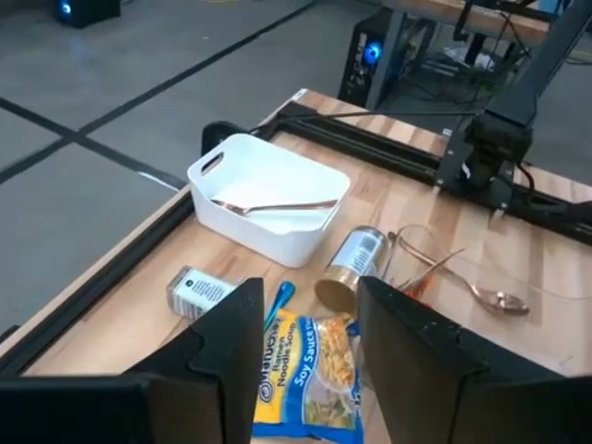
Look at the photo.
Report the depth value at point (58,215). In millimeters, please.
1690 millimeters.
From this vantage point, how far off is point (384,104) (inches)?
98.8 inches.
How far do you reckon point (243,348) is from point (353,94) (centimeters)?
271.1 centimeters.
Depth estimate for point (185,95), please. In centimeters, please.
258.5 centimeters.
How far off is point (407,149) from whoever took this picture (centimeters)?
75.2 centimeters.
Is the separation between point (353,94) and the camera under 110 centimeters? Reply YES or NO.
NO.
